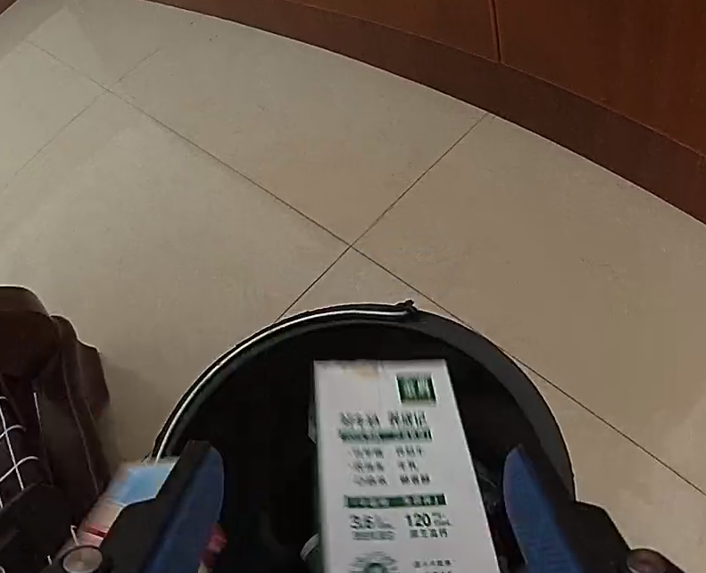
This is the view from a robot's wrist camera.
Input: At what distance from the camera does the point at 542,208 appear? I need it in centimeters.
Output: Somewhere near 61.5 centimetres.
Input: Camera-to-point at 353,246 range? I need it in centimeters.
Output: Roughly 65.8 centimetres from the viewpoint.
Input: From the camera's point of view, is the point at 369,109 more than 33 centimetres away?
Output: yes
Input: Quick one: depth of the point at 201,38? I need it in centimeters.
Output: That's 105.3 centimetres.
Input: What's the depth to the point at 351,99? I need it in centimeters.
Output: It's about 80.5 centimetres away.
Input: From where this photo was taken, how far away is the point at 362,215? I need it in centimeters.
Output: About 67.8 centimetres.
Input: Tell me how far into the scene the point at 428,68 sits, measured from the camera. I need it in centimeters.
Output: About 73.1 centimetres.
